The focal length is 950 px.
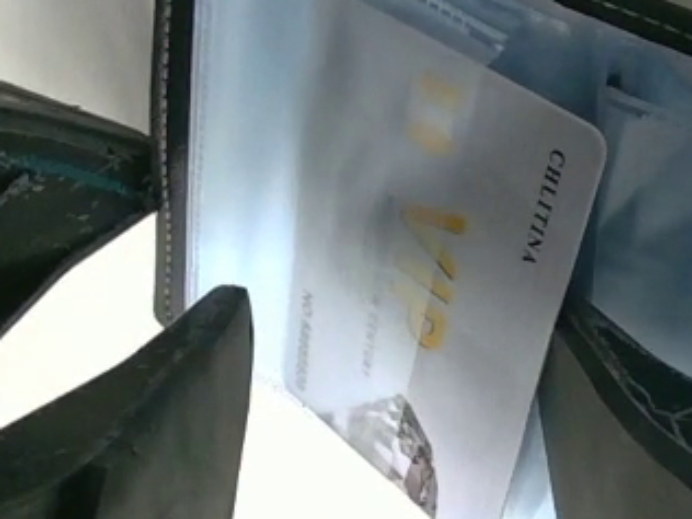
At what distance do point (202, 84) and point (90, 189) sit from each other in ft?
0.089

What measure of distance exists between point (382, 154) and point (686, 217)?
0.154 ft

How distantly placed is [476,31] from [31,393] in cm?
19.2

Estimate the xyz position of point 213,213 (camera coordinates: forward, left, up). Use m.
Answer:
(0.176, 0.024, 0.009)

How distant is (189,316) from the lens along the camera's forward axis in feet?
0.429

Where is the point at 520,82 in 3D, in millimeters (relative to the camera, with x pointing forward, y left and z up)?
(125, -23, 24)

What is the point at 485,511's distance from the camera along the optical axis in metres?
0.167

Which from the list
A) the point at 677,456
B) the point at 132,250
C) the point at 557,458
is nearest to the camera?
the point at 677,456

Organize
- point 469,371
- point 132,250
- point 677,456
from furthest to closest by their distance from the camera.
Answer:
point 132,250 > point 469,371 > point 677,456

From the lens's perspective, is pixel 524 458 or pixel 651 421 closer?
pixel 651 421

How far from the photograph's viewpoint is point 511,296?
13.9 cm

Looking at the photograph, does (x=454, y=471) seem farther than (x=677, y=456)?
Yes

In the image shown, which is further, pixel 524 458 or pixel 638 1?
pixel 524 458

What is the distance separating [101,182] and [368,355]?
0.057 meters

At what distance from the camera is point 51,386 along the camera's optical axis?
0.867 ft

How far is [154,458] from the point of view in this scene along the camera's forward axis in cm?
9.2

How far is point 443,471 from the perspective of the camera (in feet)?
0.558

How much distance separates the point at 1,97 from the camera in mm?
151

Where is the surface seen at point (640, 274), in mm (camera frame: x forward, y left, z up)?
(127, -40, -2)

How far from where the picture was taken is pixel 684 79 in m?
0.116

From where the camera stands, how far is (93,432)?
3.55 inches
